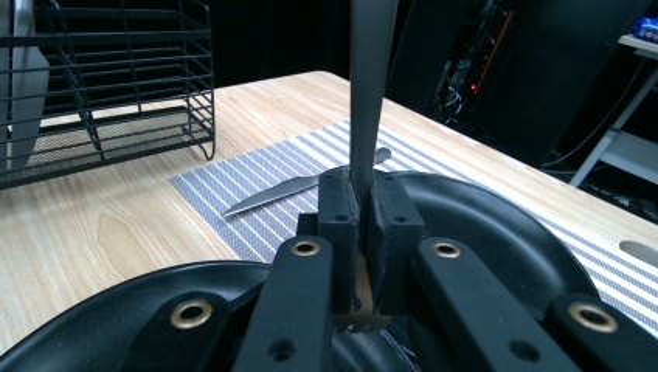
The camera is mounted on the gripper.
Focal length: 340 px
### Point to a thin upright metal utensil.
(368, 86)

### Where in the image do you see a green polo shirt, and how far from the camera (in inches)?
no green polo shirt in view

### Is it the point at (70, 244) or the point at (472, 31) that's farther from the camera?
point at (472, 31)

